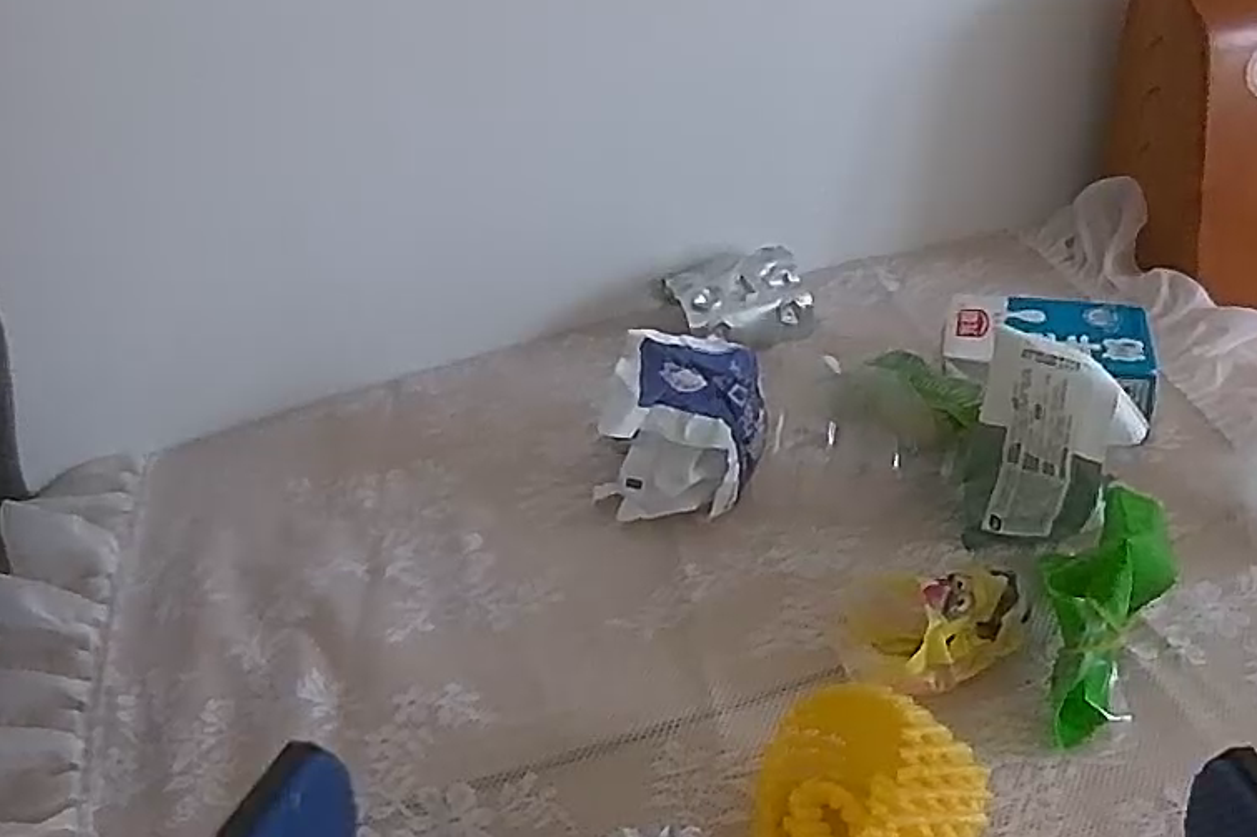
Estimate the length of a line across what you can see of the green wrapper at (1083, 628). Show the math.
Real size ~ 9.1 cm
Opposite edges: (1049, 710), (1140, 494)
Size in the image = sqrt((1140 - 1049)**2 + (710 - 494)**2) = 234 px
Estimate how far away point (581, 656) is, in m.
0.42
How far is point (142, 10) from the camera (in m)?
0.42
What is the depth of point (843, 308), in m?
0.61
